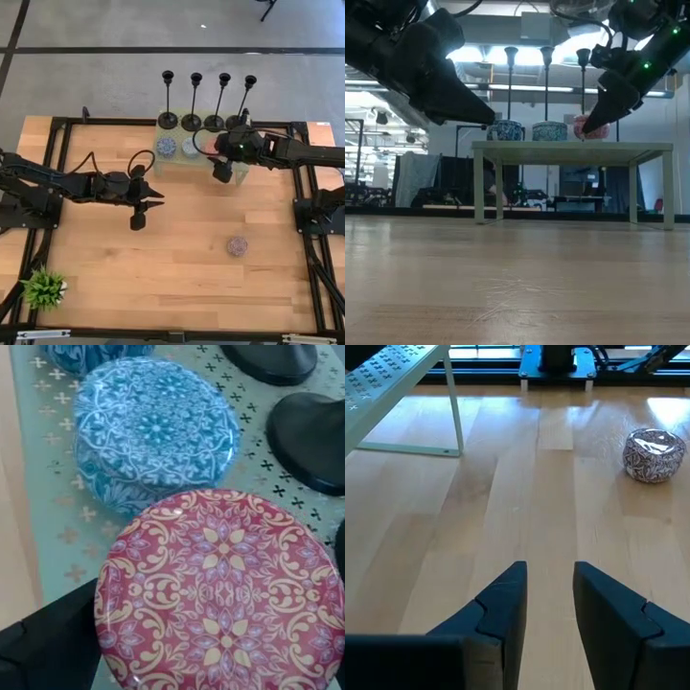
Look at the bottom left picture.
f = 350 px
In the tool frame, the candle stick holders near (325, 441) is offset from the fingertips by 0.065 m to the right, 0.038 m up and 0.092 m forward.
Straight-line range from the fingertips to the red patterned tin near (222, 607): 0.027 m.
